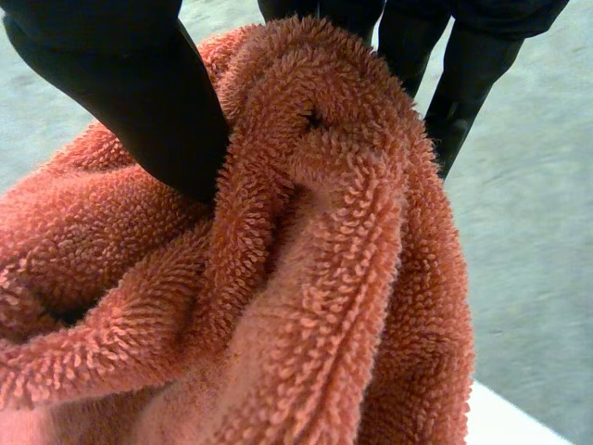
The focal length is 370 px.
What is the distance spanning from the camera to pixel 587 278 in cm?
64.9

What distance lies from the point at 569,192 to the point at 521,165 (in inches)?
4.56

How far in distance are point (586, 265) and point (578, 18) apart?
1.376 ft

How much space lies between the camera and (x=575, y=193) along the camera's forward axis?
2.049 ft

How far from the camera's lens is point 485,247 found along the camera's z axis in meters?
0.584

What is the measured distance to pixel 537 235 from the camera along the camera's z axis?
0.610 m

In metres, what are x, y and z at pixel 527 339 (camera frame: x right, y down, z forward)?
(0.406, 0.208, 0.626)

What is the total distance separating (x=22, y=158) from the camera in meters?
0.406

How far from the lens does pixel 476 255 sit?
1.903ft

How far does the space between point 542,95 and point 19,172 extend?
2.468 feet

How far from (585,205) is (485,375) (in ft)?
1.130

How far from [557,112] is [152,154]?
0.720 metres

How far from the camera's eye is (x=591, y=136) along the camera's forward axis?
0.623 meters

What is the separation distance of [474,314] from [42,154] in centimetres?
64.8

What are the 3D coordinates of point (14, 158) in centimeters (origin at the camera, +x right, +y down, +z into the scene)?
(-31.2, -6.8, 40.5)

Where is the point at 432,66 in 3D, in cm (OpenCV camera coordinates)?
(20.4, -22.5, 53.2)

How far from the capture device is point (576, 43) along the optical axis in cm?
59.9

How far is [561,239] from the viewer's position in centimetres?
62.5
